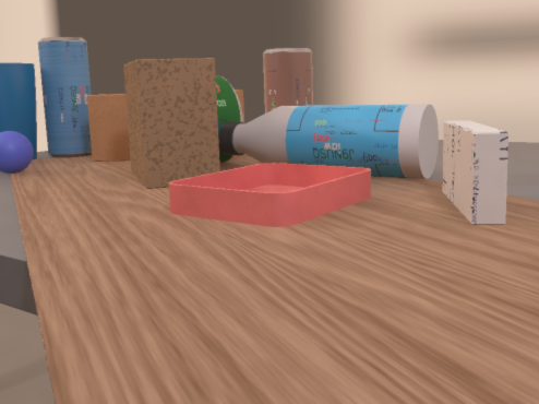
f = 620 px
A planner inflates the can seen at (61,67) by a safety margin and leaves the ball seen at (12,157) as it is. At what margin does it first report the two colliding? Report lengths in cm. Approx. 10.4 centimeters
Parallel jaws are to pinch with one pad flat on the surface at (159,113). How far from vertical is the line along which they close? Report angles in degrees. Approx. 90°
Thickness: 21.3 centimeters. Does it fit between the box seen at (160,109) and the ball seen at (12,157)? No
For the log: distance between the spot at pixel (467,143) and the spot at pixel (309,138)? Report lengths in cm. Approx. 17.8 centimeters
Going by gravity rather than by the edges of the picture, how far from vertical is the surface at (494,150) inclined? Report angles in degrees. Approx. 0°
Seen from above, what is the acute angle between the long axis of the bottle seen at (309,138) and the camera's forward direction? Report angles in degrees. Approx. 60°
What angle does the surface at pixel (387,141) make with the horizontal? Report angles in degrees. Approx. 85°
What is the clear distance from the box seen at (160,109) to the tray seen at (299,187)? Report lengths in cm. Approx. 4.4 centimeters
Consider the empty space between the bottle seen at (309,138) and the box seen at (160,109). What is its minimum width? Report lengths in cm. Approx. 1.5 centimeters
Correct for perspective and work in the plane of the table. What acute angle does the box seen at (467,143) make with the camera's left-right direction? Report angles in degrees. Approx. 83°
